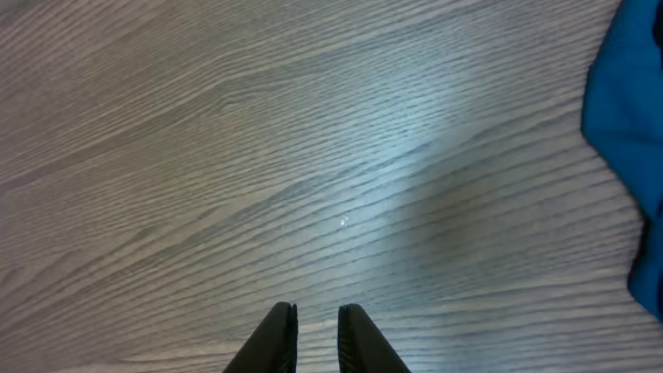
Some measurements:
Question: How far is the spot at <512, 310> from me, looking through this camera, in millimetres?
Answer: Roughly 289 mm.

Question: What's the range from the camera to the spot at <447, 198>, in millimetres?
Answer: The camera is 293 mm from the spot at <447, 198>.

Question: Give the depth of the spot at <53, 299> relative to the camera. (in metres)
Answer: 0.386 m or so.

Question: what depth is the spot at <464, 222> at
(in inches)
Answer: The camera is 11.5 in from the spot at <464, 222>.

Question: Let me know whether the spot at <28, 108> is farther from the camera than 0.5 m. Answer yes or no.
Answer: No.

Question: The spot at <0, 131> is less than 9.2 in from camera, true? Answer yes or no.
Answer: No.

